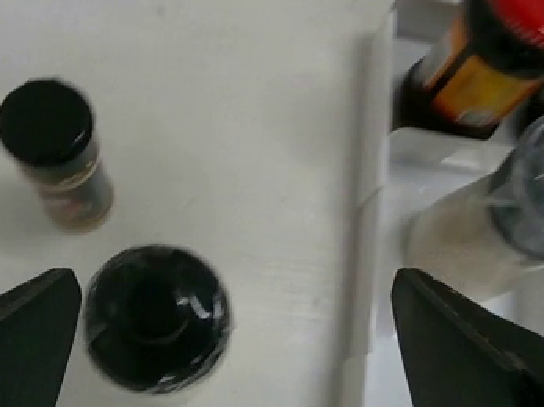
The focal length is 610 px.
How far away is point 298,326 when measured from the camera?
34.8cm

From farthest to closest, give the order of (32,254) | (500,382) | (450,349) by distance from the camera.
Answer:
(32,254), (450,349), (500,382)

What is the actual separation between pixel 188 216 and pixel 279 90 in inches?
4.10

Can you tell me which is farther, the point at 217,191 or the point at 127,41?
the point at 127,41

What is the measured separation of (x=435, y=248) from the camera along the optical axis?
334 millimetres

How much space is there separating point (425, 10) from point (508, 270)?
0.604 ft

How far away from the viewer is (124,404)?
32.0 centimetres

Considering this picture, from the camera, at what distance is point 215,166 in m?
0.37

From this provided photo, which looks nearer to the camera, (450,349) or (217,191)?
(450,349)

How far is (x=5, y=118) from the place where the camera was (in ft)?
0.83

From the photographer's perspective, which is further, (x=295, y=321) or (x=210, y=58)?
(x=210, y=58)

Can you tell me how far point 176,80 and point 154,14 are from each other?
51mm

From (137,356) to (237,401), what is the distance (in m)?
0.13

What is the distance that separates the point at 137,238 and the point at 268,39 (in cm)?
16.0

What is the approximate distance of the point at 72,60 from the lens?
1.253 feet

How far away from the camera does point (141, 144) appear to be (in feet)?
1.21

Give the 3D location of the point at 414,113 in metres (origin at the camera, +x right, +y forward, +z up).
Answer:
(0.086, 0.372, 0.054)

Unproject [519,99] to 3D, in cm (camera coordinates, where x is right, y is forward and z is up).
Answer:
(13.2, 32.9, 5.5)

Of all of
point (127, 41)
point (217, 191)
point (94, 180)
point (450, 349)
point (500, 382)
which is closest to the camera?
point (500, 382)

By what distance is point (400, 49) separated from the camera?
418 mm

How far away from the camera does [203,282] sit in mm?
233

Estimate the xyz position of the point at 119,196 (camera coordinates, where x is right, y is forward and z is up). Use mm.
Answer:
(-90, 357, 4)

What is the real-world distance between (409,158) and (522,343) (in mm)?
291
